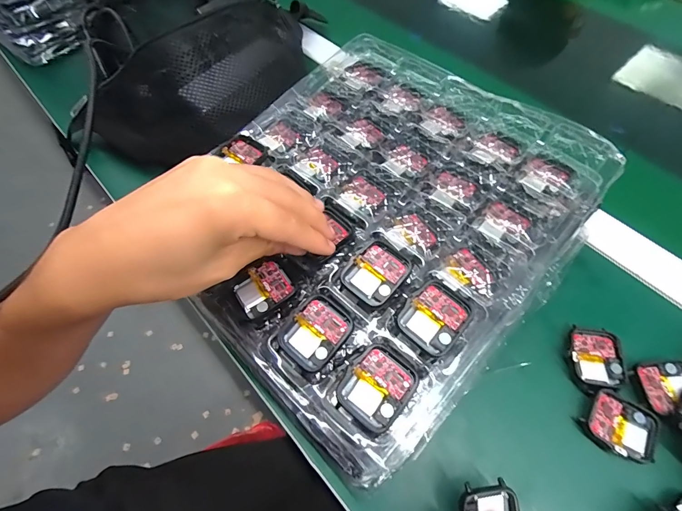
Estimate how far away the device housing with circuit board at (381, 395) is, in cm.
21.3
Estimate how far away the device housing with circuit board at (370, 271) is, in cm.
24.6
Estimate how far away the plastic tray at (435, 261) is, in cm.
28.3
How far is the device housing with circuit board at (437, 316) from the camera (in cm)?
22.7
